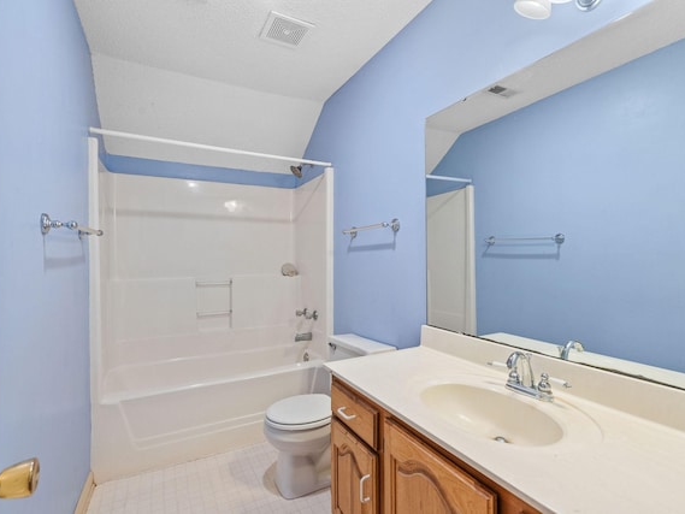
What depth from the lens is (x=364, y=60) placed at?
7.07 feet

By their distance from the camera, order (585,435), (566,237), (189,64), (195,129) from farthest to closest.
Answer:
(195,129) > (189,64) > (566,237) > (585,435)

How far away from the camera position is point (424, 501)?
0.92 meters

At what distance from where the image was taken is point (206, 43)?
6.63 feet

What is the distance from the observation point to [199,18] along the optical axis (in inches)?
71.6

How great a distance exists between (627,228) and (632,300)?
210 mm

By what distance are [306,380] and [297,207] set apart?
159 cm

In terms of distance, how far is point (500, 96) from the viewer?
1351mm

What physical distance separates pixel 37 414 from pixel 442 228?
5.46ft

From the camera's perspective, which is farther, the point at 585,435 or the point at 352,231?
the point at 352,231

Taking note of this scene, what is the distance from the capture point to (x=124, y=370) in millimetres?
2548

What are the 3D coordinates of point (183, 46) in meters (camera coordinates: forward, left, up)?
(2.05, 0.94, 1.24)

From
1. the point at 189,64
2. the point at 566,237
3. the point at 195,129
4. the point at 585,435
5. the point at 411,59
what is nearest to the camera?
the point at 585,435

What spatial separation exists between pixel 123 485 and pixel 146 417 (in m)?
0.35

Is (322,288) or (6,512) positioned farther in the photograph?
(322,288)

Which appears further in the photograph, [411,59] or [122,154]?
[122,154]

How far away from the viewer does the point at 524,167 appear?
1.29 m

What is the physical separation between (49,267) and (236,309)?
69.4 inches

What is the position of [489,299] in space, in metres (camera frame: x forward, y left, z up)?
(1.41, -0.61, -0.17)

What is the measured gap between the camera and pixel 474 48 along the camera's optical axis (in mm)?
1427

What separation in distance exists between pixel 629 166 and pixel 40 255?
189 centimetres

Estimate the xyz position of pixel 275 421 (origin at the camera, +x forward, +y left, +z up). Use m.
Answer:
(1.76, 0.34, -0.84)

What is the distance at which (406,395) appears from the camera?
1107 millimetres
